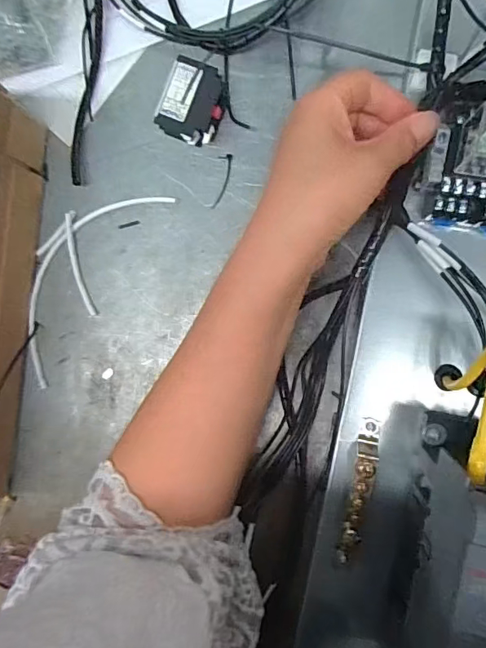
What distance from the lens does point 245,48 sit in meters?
0.333

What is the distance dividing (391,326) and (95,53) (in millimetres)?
288

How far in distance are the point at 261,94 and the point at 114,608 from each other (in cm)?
32.0

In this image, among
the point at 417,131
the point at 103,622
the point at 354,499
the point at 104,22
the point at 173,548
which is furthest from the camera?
the point at 104,22

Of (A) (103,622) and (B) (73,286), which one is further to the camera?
(B) (73,286)

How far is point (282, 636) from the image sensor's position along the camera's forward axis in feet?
1.090

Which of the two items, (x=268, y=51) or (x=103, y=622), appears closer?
(x=103, y=622)

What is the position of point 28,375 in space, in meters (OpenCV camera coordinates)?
(-0.164, 0.040, 0.366)

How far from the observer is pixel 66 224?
353 mm

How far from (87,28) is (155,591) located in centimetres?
36.7

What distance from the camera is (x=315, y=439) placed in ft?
1.113

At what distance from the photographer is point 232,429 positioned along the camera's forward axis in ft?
0.894

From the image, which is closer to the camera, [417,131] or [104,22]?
[417,131]

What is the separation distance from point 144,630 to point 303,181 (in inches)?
8.83

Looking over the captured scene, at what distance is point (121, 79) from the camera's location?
1.141 feet

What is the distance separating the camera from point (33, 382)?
0.364m

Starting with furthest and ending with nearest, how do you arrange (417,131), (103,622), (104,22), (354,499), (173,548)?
(104,22) → (354,499) → (417,131) → (173,548) → (103,622)

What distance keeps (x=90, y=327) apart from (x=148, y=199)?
104 millimetres

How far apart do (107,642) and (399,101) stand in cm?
31.9

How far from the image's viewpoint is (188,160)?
34.3 centimetres

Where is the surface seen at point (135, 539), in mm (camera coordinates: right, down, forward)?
(-57, 115, 255)

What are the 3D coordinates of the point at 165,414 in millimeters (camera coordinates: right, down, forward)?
(-43, 51, 269)

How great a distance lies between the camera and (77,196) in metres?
0.354
